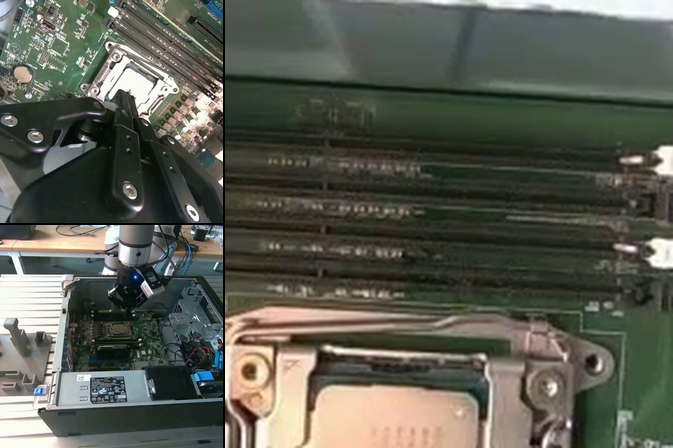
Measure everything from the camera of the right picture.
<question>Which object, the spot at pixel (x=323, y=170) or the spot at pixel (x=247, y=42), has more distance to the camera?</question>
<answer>the spot at pixel (x=323, y=170)</answer>
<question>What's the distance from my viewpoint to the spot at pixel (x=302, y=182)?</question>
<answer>~22.3cm</answer>
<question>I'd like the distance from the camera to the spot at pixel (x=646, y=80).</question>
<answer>~19.7cm</answer>
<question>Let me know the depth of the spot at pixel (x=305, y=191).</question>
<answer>~22.3cm</answer>
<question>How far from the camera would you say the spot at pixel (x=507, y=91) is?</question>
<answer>~21.8cm</answer>
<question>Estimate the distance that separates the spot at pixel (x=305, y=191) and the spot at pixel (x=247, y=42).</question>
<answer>~4.8cm</answer>
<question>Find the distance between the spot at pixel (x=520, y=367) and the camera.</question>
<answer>~22.0cm</answer>
